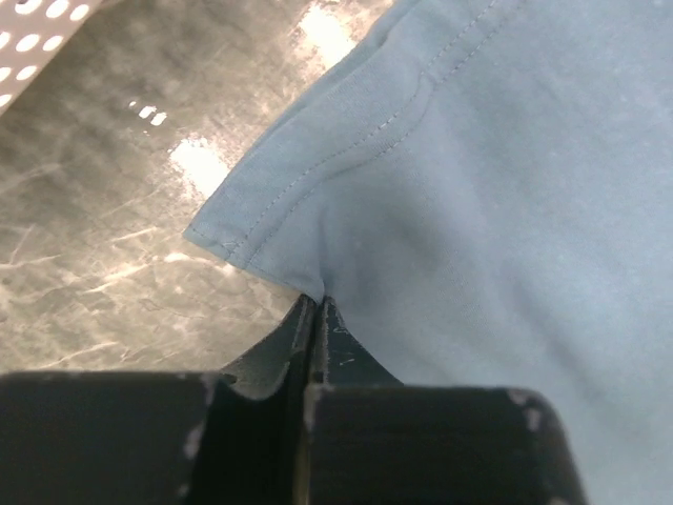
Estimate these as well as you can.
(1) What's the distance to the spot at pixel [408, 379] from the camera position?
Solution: ~167mm
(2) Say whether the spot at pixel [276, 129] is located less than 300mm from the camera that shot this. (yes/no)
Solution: yes
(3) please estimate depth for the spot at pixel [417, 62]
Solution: ~132mm
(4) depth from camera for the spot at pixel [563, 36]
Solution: ~133mm
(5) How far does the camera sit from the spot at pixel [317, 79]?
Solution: ~132mm
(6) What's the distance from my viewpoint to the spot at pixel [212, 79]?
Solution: ~131mm
